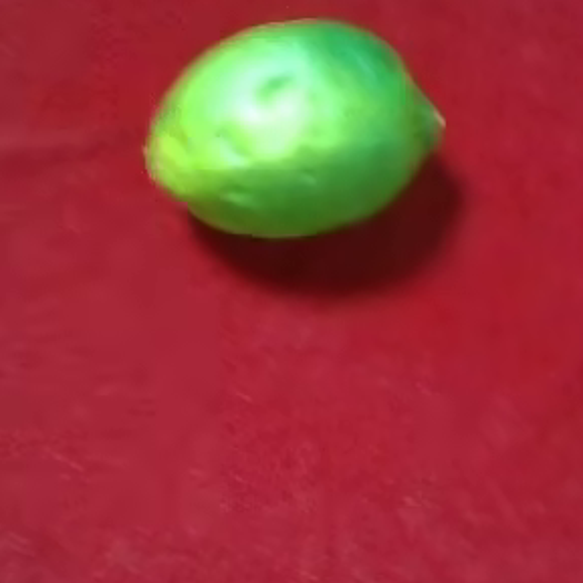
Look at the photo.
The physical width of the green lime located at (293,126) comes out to 3 inches.
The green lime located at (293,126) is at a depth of 14 inches.
